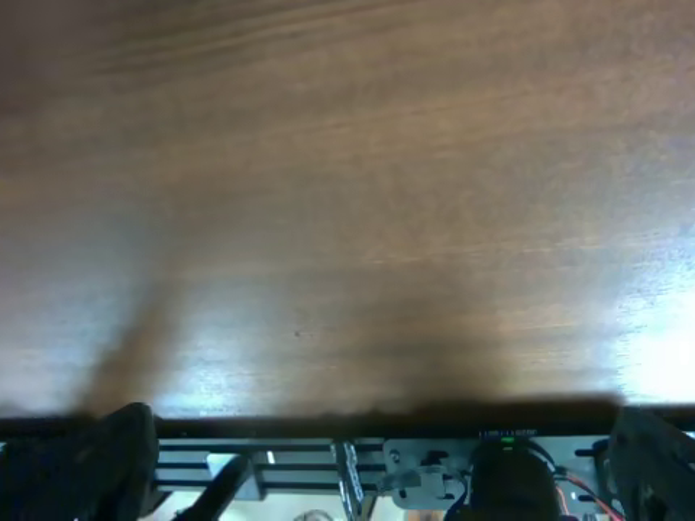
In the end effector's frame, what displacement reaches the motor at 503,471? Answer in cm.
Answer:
right by 8.7 centimetres, down by 20.8 centimetres, forward by 17.2 centimetres
